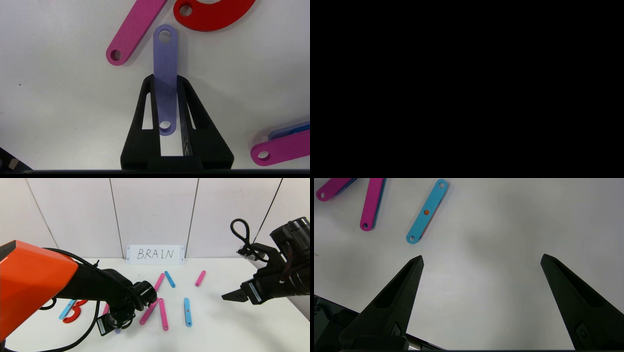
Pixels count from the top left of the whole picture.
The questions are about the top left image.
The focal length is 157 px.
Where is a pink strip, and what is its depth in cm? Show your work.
Position in the image: (134, 29)
Opposite edges: (123, 21), (144, 35)
Size in pixels = √((144 − 123)² + (35 − 21)²) = 25 px
Physical size ≈ 1.9 cm
Distance = focal length × physical size / size in pixels = 157 × 1.9 / 25 = 11.9 cm
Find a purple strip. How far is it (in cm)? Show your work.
Position in the image: (165, 55)
Opposite edges: (165, 24), (165, 135)
Size in pixels = 135 − 24 = 111 px
Physical size ≈ 8.8 cm
Distance = focal length × physical size / size in pixels = 157 × 8.8 / 111 = 12.4 cm
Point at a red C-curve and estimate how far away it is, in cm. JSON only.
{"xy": [213, 16], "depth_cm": 11.2}
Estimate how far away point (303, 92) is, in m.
0.123
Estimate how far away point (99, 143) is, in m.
0.157
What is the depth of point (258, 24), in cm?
11.5
